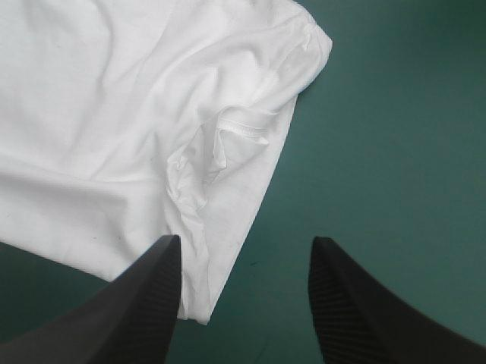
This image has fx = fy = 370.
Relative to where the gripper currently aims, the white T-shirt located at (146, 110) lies 0.085 m to the left and 0.003 m up.
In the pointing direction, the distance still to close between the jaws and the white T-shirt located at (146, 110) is 0.216 m.
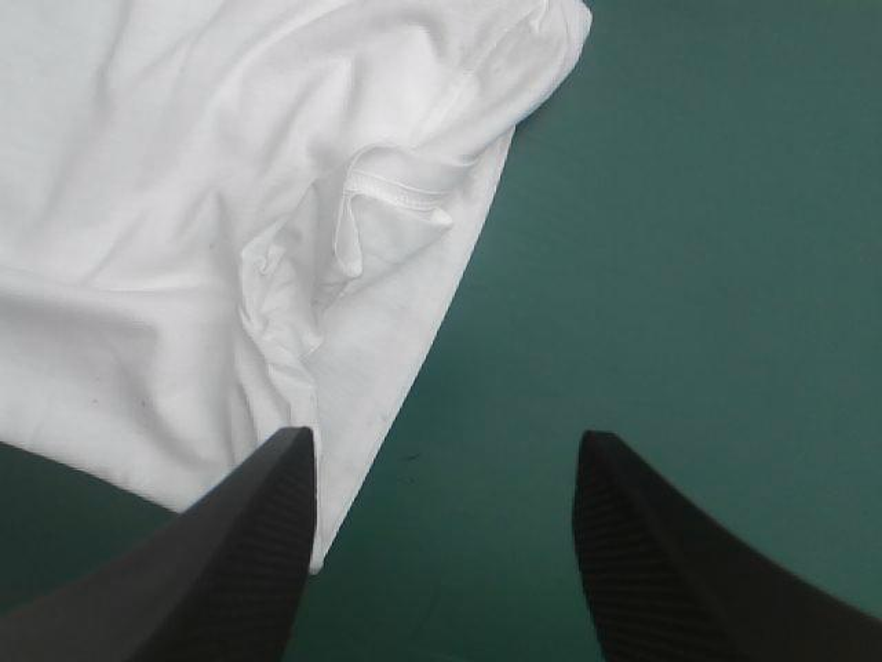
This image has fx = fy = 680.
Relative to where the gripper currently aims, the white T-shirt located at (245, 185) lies 0.083 m to the left and 0.017 m up.
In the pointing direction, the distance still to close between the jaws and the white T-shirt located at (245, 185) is 0.180 m.
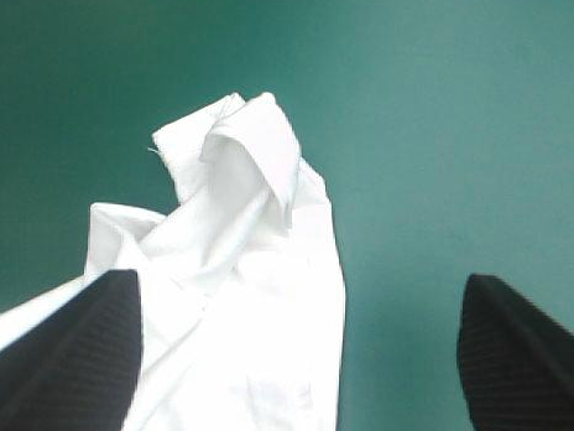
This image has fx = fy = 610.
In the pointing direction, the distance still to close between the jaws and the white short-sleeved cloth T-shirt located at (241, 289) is 0.179 m.
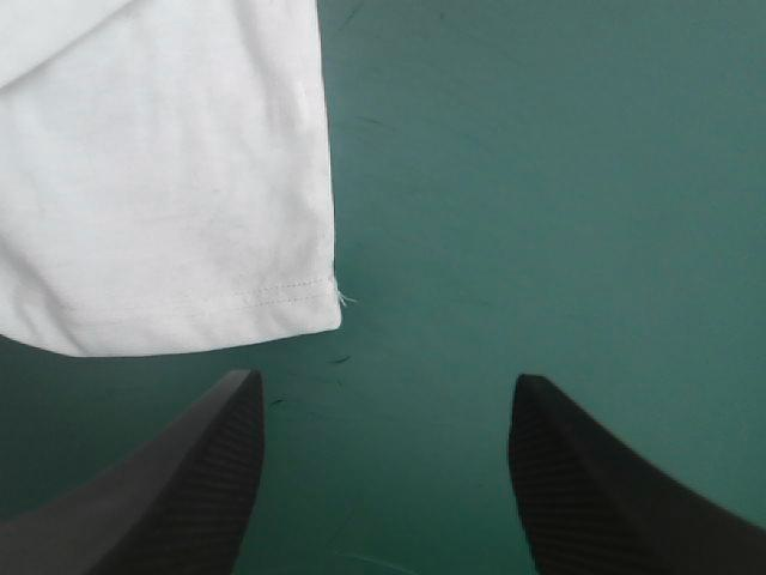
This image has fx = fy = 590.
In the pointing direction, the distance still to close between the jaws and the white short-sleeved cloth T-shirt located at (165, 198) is 0.117 m.
